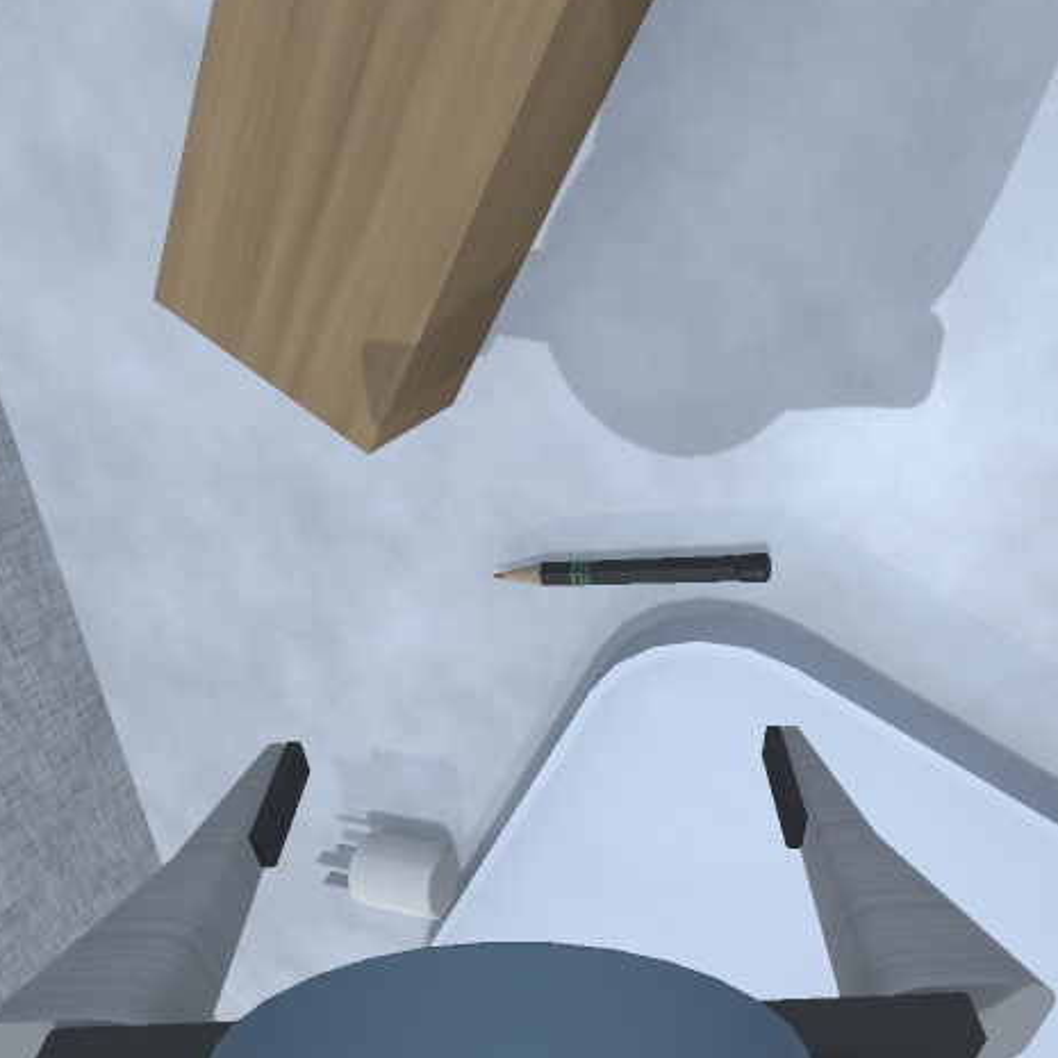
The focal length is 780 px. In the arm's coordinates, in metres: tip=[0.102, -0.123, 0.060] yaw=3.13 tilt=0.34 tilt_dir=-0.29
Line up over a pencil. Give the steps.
Pencil: at (647, 572)
Where the gripper would land: (678, 503)
Error right in the image: about -0.007 m
Error up in the image: about -0.019 m
Image right, in the arm's axes = (cos(yaw), sin(yaw)) = (cos(3.13), sin(3.13)) = (-1.000, 0.012)
Image up, in the arm's axes = (-sin(yaw), cos(yaw)) = (-0.012, -1.000)
Move = error right * image right + error up * image up = -0.007 * (-1.000, 0.012) + (-0.019) * (-0.012, -1.000) = (0.007, 0.019) m
New position = tip + move = (0.102, -0.123) + (0.007, 0.019) = (0.109, -0.104) m
Length of the move = sqrt(0.007^2 + 0.019^2) = 0.02025 m
Lined up to begin with (within 0.02 m)? 0.02025 >= 0.02, so no
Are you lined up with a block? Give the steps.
Block: at (378, 180)
Where the gripper would land: (678, 503)
Error right in the image: about -0.055 m
Error up in the image: about 0.083 m
Image right, in the arm's axes = (cos(yaw), sin(yaw)) = (cos(3.13), sin(3.13)) = (-1.000, 0.012)
Image up, in the arm's axes = (-sin(yaw), cos(yaw)) = (-0.012, -1.000)
Move = error right * image right + error up * image up = -0.055 * (-1.000, 0.012) + 0.083 * (-0.012, -1.000) = (0.054, -0.084) m
New position = tip + move = (0.102, -0.123) + (0.054, -0.084) = (0.156, -0.207) m
Length of the move = sqrt(0.054^2 + (-0.084)^2) = 0.100 m
Lined up (within 0.02 m)? 0.100 >= 0.02, so no
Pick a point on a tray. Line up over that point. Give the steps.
Tray: at (740, 911)
Where the gripper would land: (678, 503)
Error right in the image: about 0.032 m
Error up in the image: about -0.163 m
Image right, in the arm's axes = (cos(yaw), sin(yaw)) = (cos(3.13), sin(3.13)) = (-1.000, 0.012)
Image up, in the arm's axes = (-sin(yaw), cos(yaw)) = (-0.012, -1.000)
Move = error right * image right + error up * image up = 0.032 * (-1.000, 0.012) + (-0.163) * (-0.012, -1.000) = (-0.030, 0.163) m
New position = tip + move = (0.102, -0.123) + (-0.030, 0.163) = (0.072, 0.040) m
Length of the move = sqrt((-0.030)^2 + 0.163^2) = 0.166 m
Lined up to begin with (within 0.02 m)? 0.166 >= 0.02, so no
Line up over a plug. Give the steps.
Plug: at (397, 874)
Where the gripper would land: (678, 503)
Error right in the image: about -0.106 m
Error up in the image: about -0.164 m
Image right, in the arm's axes = (cos(yaw), sin(yaw)) = (cos(3.13), sin(3.13)) = (-1.000, 0.012)
Image up, in the arm's axes = (-sin(yaw), cos(yaw)) = (-0.012, -1.000)
Move = error right * image right + error up * image up = -0.106 * (-1.000, 0.012) + (-0.164) * (-0.012, -1.000) = (0.108, 0.163) m
New position = tip + move = (0.102, -0.123) + (0.108, 0.163) = (0.210, 0.040) m
Length of the move = sqrt(0.108^2 + 0.163^2) = 0.196 m
Lined up to begin with (within 0.02 m)? 0.196 >= 0.02, so no
